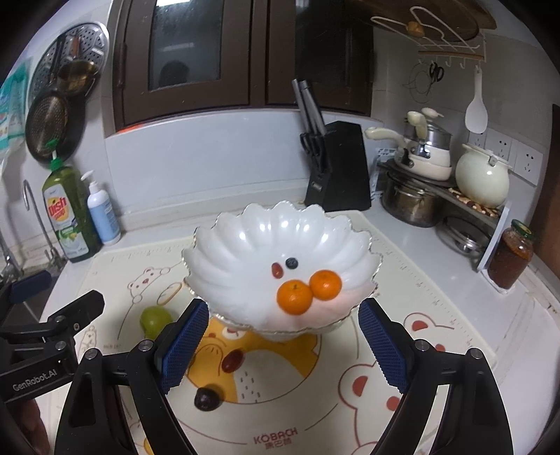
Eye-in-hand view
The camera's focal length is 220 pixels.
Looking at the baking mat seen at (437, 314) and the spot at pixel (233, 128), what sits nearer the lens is the baking mat seen at (437, 314).
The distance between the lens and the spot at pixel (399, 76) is 46.0 cm.
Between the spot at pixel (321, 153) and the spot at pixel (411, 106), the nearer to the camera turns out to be the spot at pixel (321, 153).
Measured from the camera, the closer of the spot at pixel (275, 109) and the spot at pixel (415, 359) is the spot at pixel (415, 359).
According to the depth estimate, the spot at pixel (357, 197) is 52.5 cm from the camera.
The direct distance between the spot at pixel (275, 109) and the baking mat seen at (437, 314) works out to 57.8 cm.
